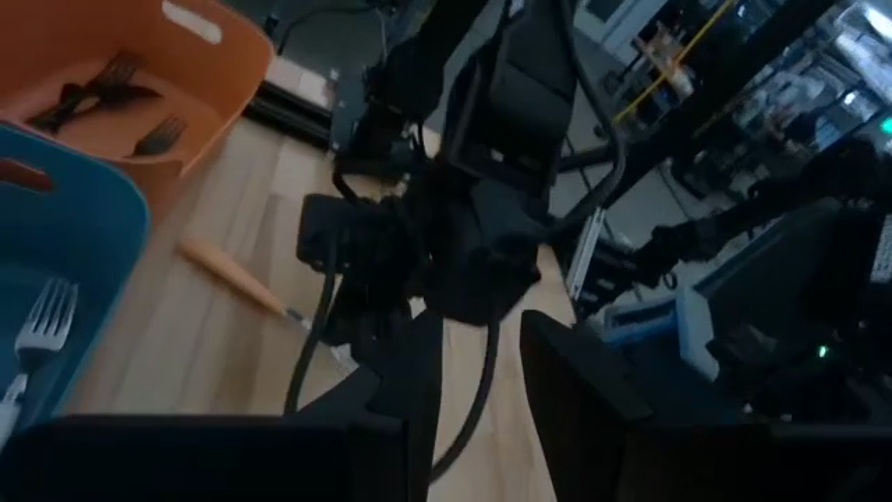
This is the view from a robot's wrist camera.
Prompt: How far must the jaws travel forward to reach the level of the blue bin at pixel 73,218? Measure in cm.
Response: 19.0 cm

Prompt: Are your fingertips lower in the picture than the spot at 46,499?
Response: no

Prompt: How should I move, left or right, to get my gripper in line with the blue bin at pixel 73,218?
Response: left

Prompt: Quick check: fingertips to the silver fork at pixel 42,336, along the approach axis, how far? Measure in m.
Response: 0.165 m

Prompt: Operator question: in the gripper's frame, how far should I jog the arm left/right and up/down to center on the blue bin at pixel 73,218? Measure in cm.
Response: 26.1 cm to the left, then 2.3 cm down

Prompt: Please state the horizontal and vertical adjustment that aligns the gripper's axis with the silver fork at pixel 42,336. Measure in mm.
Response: 284 mm to the left, then 98 mm down

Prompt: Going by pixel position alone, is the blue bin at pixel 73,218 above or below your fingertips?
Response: above

